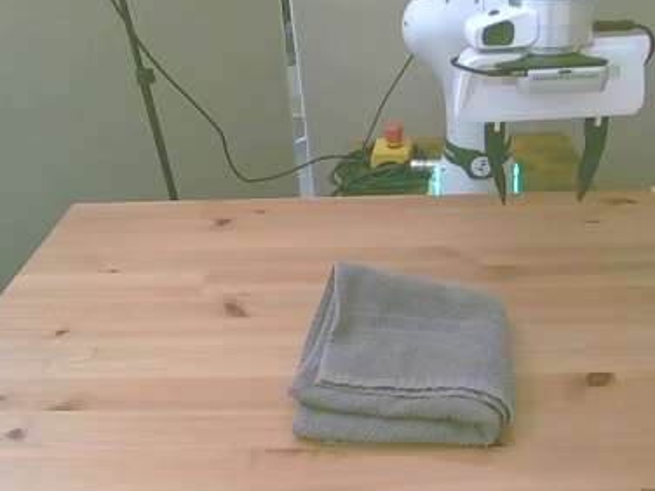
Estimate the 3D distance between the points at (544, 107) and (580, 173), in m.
0.09
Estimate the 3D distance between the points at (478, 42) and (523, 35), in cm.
4.3
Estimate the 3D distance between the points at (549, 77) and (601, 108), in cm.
6.5
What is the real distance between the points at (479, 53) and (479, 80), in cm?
3.1
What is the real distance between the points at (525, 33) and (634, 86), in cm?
13.4
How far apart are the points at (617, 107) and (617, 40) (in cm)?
6.6
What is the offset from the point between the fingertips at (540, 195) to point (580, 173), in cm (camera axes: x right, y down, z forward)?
3.9, -2.3, -2.1
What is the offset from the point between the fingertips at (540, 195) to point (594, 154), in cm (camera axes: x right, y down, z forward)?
5.0, -4.3, -3.5
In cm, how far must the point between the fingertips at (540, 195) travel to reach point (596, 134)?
9.0
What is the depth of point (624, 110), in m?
0.72
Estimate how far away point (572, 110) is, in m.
0.72
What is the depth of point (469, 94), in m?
0.71
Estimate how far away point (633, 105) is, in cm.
71.5
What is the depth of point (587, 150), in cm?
74.5
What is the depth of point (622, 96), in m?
0.71
